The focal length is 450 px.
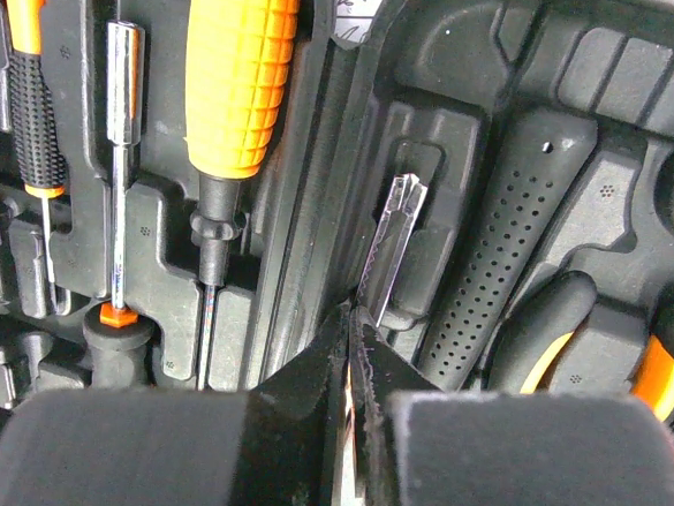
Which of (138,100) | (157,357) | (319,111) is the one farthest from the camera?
(157,357)

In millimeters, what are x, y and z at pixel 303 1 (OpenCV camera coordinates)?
(-8, -63, 114)

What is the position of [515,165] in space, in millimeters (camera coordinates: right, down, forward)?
(48, -24, 121)

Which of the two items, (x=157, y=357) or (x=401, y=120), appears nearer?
(x=401, y=120)

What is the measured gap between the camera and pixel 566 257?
130 mm

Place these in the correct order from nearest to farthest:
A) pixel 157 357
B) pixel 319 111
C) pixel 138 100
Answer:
1. pixel 319 111
2. pixel 138 100
3. pixel 157 357

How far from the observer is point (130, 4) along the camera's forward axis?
0.422ft

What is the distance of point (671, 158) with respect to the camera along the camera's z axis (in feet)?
0.39

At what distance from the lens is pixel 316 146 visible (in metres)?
0.12

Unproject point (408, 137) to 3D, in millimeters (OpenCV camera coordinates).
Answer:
(19, -31, 122)

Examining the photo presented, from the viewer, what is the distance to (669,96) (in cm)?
12.0

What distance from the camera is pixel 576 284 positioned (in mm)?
129

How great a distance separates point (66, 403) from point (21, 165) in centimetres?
14.6

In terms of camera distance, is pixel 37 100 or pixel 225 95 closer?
pixel 225 95

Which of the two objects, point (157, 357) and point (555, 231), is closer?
point (555, 231)

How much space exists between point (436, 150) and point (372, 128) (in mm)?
22

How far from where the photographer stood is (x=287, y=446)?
0.136 feet

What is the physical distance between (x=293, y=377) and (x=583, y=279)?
0.09 m

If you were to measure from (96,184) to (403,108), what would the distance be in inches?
3.99

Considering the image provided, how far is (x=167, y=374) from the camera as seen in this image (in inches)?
7.09

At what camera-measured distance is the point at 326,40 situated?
0.347ft

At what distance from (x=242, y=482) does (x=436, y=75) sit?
0.407ft

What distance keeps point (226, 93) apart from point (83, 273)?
95mm
